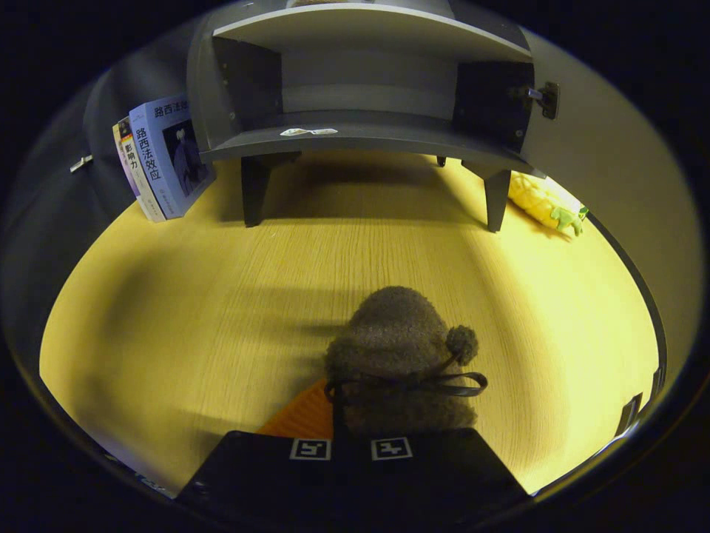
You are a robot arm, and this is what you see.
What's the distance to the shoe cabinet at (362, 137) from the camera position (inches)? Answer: Around 7.6 in.
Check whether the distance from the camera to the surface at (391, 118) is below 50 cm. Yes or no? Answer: Yes
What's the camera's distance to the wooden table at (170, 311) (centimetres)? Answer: The depth is 19.3 cm.
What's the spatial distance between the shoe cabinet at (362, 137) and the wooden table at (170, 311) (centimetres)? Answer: About 27.2 cm apart.
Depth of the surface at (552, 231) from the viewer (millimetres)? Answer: The depth is 314 mm.
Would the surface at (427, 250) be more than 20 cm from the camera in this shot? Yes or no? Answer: Yes
